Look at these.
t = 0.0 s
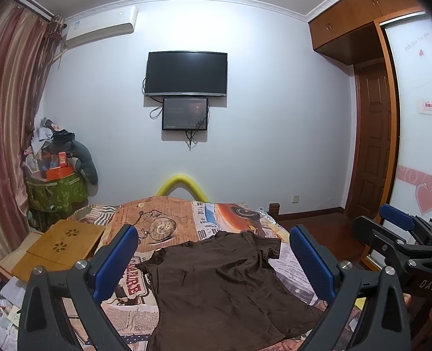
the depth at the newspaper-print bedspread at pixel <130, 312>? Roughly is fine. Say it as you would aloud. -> Thirty centimetres.
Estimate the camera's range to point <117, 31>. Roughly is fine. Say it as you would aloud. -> One hundred nineteen centimetres.
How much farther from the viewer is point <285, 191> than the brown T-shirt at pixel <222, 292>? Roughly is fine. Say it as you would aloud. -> One hundred fifty centimetres.
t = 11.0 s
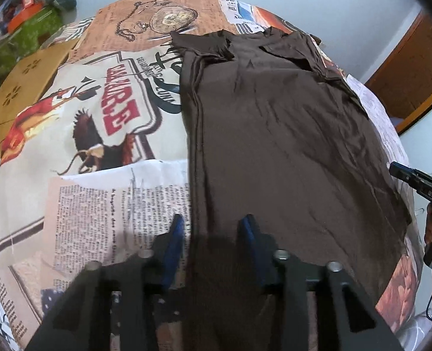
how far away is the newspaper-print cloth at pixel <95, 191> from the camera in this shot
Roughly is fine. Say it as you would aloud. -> Thirteen centimetres.
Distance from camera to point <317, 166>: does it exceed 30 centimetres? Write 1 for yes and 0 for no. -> 0
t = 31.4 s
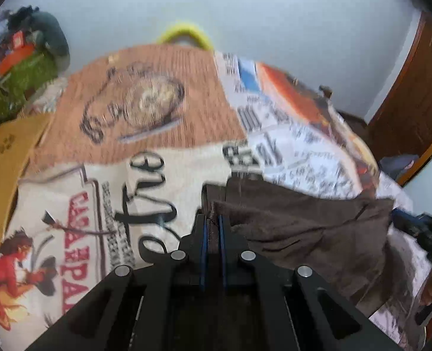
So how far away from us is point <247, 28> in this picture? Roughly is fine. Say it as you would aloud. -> Eighty-nine centimetres.
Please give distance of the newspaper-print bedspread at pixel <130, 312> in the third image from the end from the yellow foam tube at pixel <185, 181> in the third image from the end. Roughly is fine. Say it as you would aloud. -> One hundred forty centimetres.
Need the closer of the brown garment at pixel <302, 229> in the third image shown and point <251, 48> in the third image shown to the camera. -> The brown garment at pixel <302, 229> in the third image shown.
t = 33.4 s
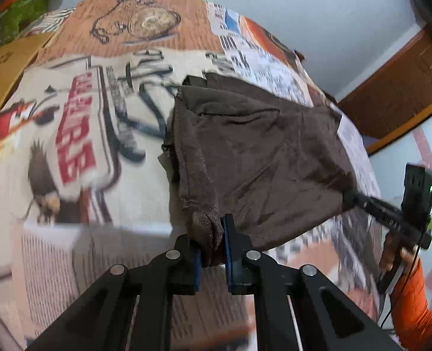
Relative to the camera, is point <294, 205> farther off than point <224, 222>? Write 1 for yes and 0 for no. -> 1
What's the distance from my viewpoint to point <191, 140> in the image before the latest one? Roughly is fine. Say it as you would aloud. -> Twenty-seven centimetres.
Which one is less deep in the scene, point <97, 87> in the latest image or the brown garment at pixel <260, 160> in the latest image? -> The brown garment at pixel <260, 160> in the latest image.
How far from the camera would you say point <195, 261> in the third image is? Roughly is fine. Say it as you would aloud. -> Eight centimetres.
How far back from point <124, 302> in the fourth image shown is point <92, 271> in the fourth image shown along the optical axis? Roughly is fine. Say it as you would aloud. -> Five centimetres.
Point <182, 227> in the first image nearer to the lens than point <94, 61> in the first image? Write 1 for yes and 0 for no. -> 1
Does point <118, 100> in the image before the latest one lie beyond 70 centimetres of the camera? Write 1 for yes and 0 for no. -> 0
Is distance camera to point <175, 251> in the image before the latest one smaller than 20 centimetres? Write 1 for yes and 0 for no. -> 1
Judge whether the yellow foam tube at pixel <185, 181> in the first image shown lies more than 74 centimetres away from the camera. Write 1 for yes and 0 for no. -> 1
